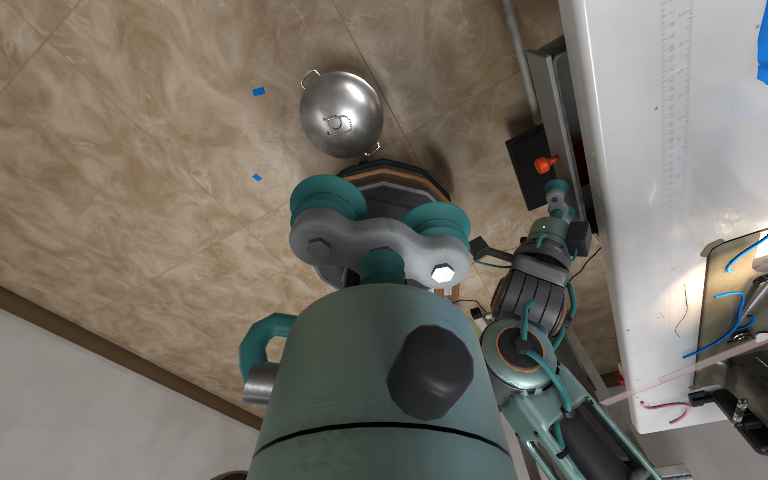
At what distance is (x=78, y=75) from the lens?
96.8 centimetres

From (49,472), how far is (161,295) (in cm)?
95.3

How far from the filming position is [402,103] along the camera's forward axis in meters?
1.02

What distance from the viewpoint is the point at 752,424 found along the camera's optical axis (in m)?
0.58

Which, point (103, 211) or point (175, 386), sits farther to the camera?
point (175, 386)

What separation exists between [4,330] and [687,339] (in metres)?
2.67

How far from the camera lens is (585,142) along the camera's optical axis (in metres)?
0.36

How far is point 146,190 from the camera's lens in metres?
1.23

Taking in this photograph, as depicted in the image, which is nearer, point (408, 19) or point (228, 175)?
point (408, 19)

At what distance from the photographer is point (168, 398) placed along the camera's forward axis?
2.04 metres

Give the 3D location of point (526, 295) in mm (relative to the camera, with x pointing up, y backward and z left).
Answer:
(-62, -339, -160)

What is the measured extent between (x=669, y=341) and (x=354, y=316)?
76.4cm

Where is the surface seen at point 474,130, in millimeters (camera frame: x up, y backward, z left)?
(391, -1078, -323)

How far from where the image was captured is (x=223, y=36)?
0.91m

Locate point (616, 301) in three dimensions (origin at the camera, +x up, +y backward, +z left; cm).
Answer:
(-10.5, -51.6, -39.7)

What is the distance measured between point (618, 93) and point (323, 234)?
0.35 m

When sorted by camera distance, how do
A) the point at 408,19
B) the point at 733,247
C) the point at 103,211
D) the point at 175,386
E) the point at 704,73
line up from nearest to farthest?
the point at 704,73 → the point at 733,247 → the point at 408,19 → the point at 103,211 → the point at 175,386

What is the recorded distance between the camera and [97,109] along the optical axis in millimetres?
1032

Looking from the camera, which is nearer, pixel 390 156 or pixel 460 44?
pixel 460 44

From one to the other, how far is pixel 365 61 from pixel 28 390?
2.24 meters

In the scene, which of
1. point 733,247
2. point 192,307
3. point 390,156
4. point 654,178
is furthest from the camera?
point 192,307

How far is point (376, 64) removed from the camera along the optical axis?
95.1cm

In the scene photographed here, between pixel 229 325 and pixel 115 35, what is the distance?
4.659 feet
